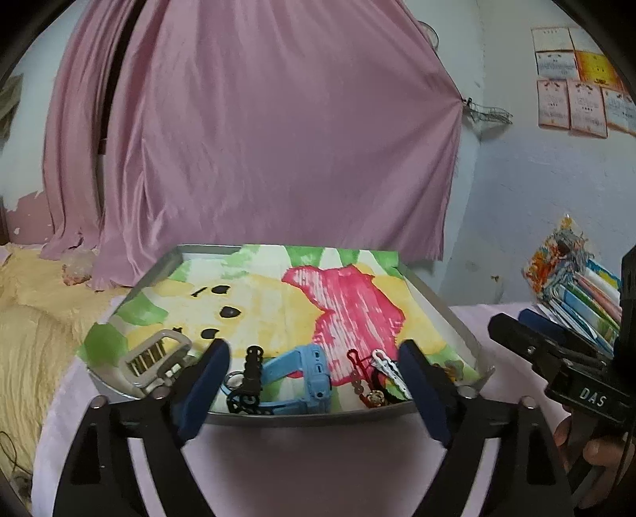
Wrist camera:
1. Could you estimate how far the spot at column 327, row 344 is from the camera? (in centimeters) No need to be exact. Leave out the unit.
23
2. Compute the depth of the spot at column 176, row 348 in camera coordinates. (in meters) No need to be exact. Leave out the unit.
0.14
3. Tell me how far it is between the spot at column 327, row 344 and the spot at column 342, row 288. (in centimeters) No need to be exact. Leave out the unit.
11
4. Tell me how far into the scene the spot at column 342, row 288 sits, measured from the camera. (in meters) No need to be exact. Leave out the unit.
0.33
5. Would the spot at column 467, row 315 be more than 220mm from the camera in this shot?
Yes
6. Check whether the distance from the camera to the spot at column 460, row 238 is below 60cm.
No
